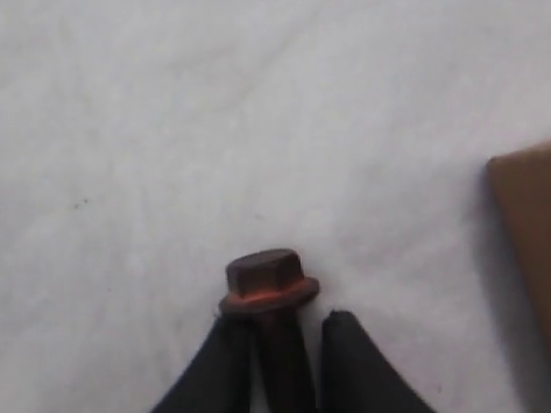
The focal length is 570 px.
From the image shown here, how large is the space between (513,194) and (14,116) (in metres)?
0.110

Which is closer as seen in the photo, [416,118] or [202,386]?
[202,386]

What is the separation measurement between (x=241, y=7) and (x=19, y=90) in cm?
5.3

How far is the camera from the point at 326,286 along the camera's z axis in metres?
0.134

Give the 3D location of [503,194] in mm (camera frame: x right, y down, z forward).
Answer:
(50, -3, 125)

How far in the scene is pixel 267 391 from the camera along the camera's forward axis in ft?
0.388

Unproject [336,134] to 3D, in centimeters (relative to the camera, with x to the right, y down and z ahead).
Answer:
(1.4, -1.7, 13.1)

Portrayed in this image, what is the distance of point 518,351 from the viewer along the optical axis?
13.6cm

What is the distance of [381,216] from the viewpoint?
13.4 centimetres

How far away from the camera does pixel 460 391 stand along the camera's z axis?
5.40 inches

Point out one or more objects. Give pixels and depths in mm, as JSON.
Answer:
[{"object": "white cloth", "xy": [82, 98], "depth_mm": 127}, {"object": "rust-brown bolt", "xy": [266, 278], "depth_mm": 114}]

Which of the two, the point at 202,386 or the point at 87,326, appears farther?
the point at 87,326

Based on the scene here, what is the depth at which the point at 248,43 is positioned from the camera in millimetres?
129

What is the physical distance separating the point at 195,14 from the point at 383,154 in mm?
54

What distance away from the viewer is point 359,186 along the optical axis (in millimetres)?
133

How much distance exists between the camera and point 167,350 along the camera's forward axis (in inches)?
5.21

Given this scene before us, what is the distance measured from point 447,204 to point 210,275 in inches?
2.29
